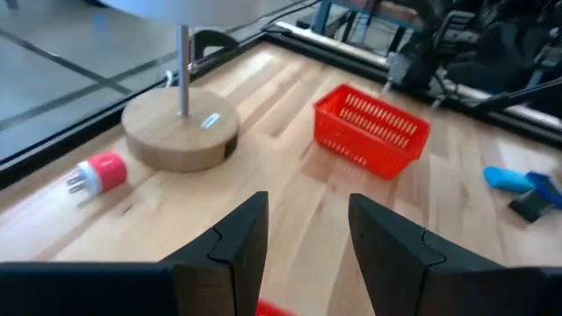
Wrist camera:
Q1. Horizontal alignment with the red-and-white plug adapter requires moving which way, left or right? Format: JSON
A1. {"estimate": "left"}

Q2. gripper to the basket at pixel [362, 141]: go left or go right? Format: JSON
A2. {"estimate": "right"}

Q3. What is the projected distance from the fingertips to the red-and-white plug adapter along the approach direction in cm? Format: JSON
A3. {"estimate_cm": 15.8}

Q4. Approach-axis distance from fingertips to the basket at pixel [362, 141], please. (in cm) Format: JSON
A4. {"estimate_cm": 26.6}

